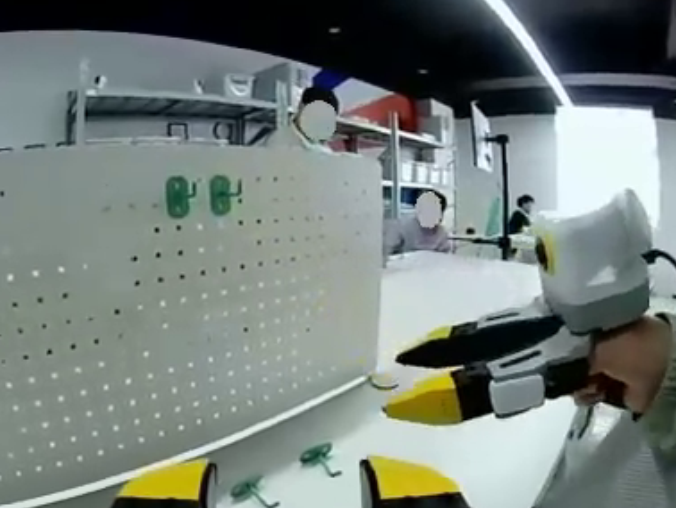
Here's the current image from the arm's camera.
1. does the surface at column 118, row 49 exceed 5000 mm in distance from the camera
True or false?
false
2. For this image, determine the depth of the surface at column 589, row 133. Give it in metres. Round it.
approximately 4.62 m
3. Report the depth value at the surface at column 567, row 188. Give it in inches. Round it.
approximately 194 in
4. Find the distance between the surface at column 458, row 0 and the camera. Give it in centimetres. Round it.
approximately 281 cm
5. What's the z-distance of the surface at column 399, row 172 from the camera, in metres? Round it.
approximately 3.59 m
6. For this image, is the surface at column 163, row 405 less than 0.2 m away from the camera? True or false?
false
